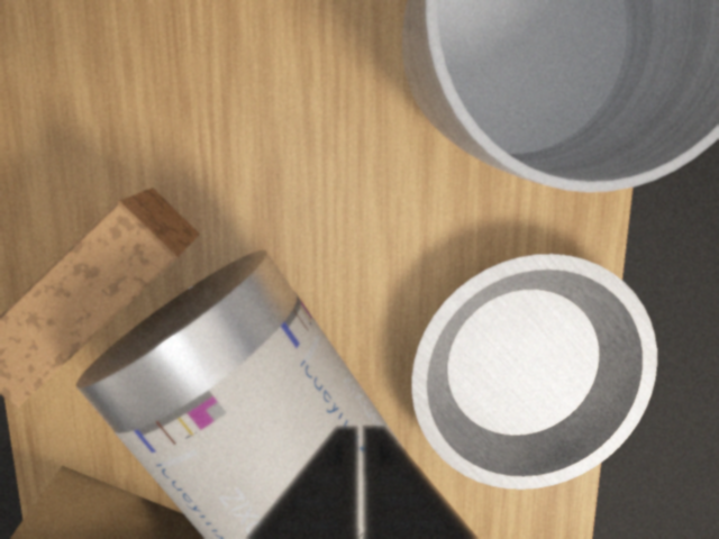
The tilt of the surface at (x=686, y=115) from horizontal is 88 deg.
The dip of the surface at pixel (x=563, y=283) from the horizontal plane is 44 deg.
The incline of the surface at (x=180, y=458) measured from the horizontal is 21 deg.
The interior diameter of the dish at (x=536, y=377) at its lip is 75 millimetres.
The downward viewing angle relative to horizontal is 75 deg.
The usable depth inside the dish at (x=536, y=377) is 11 millimetres.
